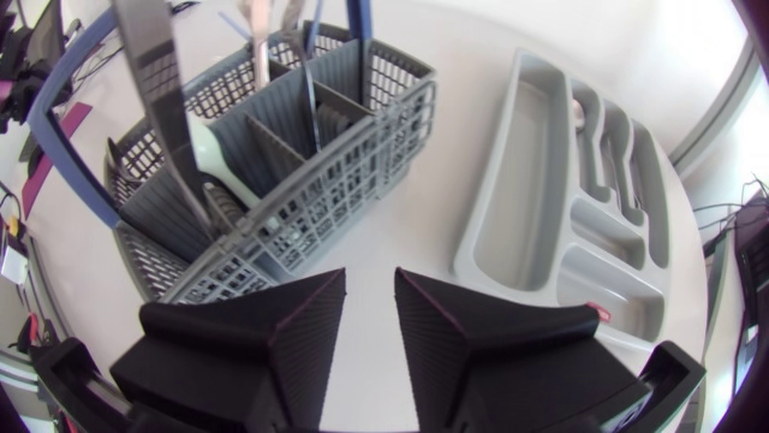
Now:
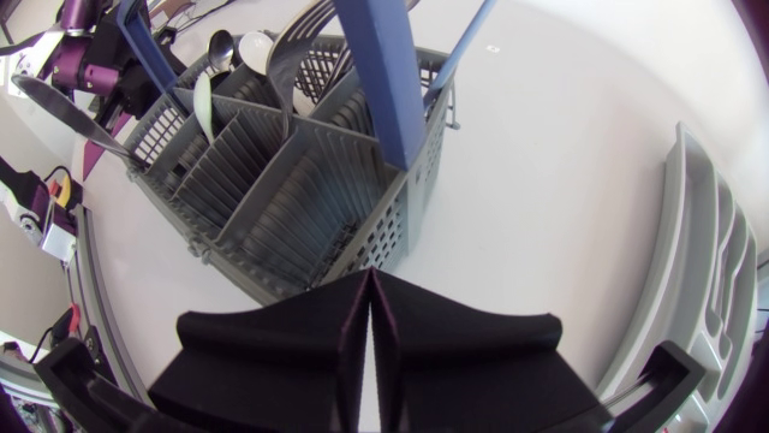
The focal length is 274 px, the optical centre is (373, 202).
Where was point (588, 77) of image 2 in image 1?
[428, 38]
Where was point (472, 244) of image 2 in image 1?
hidden
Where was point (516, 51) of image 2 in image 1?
hidden
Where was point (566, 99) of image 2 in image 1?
hidden
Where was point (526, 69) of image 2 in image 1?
hidden
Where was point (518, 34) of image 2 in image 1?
hidden
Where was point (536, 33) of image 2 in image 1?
[384, 15]
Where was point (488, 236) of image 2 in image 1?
hidden
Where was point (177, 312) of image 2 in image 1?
[111, 281]
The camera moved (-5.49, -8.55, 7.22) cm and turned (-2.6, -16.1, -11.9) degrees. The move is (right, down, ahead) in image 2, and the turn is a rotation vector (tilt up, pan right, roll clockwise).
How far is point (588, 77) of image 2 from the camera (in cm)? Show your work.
Same point in image 1: (428, 38)
Lens distortion: too large to triangulate
Estimated depth ~ 28.2 cm
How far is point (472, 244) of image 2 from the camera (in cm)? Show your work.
Same point in image 1: hidden, so can't triangulate
Estimated depth ~ 20.3 cm
